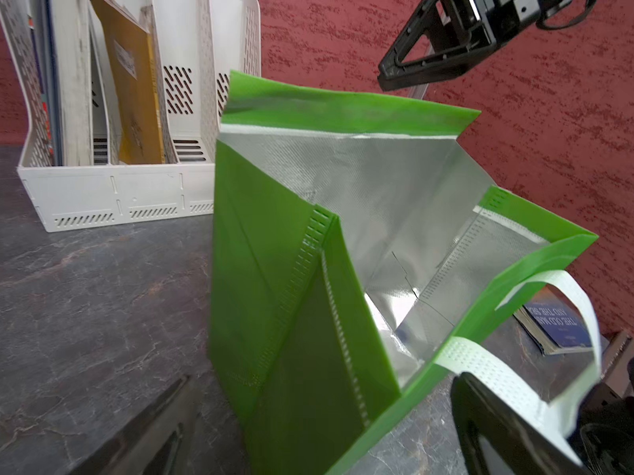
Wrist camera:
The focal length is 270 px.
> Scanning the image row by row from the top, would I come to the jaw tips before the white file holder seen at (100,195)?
no
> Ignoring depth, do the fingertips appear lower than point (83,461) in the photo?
no
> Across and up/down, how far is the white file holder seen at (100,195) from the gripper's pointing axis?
11.7 inches to the left and 1.0 inches down
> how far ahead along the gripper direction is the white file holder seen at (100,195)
10.8 inches
